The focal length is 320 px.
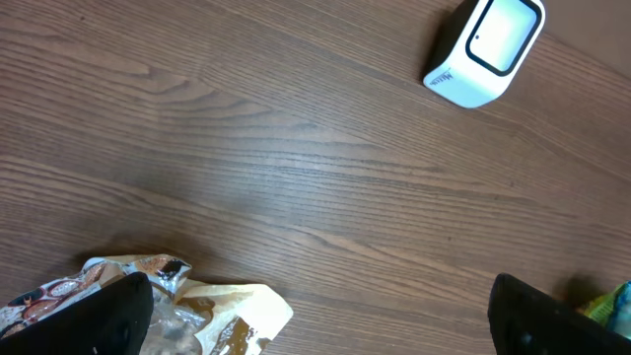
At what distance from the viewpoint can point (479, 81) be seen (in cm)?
37.8

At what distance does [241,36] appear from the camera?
1.168 feet

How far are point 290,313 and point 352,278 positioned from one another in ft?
0.282

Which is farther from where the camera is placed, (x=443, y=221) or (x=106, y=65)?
(x=443, y=221)

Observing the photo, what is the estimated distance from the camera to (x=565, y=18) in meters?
0.501

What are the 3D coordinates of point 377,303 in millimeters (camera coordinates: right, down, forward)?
(74, 156, 400)

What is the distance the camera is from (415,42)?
0.421 meters

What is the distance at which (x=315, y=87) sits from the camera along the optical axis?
1.249ft

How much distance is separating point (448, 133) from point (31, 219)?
47.8 cm

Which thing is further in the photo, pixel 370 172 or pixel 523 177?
pixel 523 177

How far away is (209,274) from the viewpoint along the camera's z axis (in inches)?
13.49

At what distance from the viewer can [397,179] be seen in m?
0.411

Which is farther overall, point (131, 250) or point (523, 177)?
point (523, 177)

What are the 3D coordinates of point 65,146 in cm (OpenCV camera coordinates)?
(-24.4, -3.1, 30.6)

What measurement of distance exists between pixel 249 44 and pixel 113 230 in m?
0.242

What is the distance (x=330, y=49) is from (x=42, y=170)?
0.325m

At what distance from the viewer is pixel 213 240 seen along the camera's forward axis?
0.344 m

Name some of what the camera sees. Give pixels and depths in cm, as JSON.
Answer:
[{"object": "scanner", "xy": [485, 49], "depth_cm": 36.8}]
